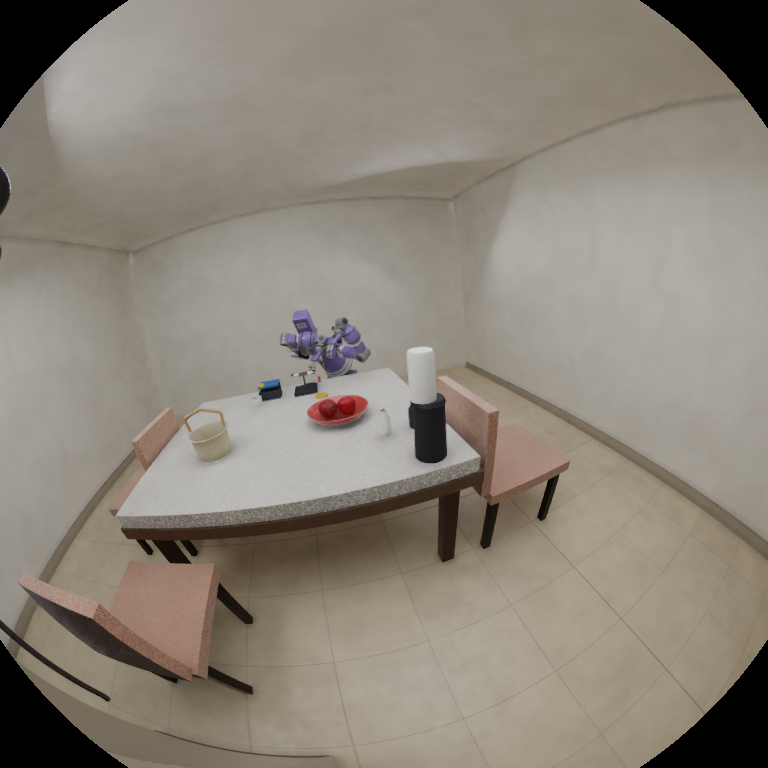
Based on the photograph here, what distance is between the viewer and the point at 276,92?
0.881m

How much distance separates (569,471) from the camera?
1704 millimetres

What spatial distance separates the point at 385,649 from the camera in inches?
31.86

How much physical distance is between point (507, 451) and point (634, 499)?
113.7 centimetres

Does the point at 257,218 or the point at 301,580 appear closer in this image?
the point at 301,580

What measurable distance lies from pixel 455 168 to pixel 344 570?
372.2cm

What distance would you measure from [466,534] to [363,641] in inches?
32.90

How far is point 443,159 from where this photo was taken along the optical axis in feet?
7.049

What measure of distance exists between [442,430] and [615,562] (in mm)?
1323

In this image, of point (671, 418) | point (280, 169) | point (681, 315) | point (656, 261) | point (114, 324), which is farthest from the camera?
point (114, 324)

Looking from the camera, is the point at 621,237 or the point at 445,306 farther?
the point at 445,306

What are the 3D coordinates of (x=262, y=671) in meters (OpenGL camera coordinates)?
(-0.533, -1.260, -0.658)

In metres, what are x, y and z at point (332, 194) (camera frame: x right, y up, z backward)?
(-0.664, 2.444, -2.968)

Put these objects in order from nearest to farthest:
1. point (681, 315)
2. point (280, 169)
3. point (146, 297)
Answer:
point (681, 315)
point (280, 169)
point (146, 297)

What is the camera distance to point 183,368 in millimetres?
3327

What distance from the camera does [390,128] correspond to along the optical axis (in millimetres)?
1533

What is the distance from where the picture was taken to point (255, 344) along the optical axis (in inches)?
138.94

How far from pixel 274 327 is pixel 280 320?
127 mm

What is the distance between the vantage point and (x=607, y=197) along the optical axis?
129.6 centimetres

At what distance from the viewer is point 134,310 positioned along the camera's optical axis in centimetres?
275.8

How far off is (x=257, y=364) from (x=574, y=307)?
12.645 ft

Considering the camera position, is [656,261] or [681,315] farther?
[656,261]

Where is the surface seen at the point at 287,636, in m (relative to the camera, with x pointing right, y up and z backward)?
(-0.450, -1.178, -0.860)
